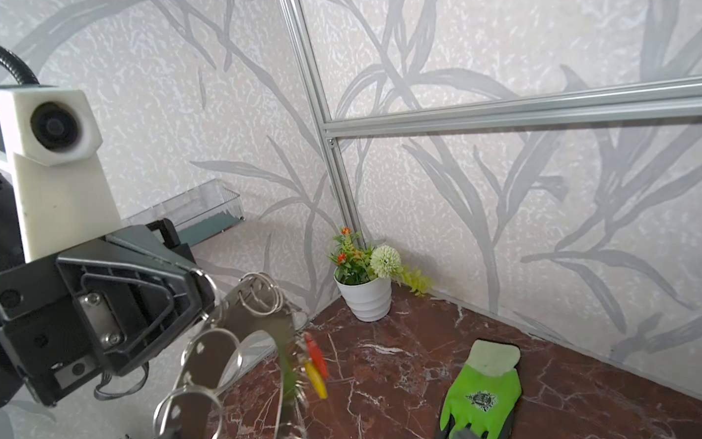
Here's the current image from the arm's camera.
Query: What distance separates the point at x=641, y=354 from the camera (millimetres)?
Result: 554 millimetres
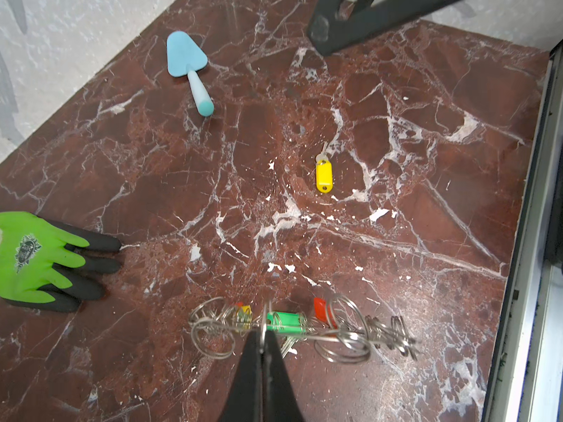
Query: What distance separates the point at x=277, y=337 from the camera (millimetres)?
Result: 256 millimetres
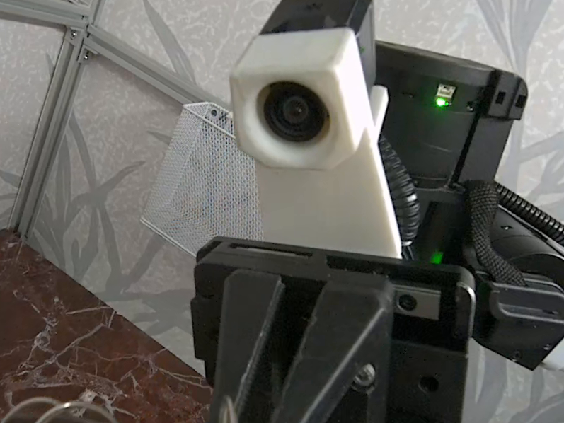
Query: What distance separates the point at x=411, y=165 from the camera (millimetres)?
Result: 226 millimetres
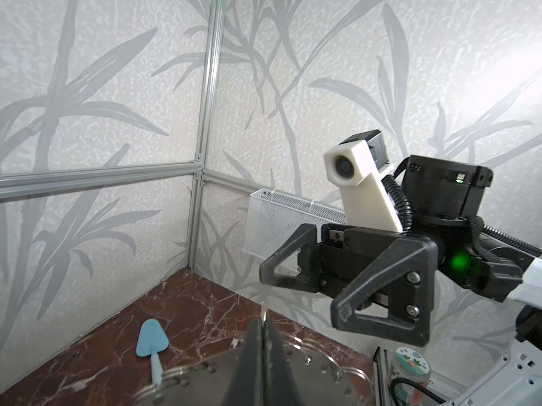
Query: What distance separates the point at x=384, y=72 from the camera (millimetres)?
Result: 601 millimetres
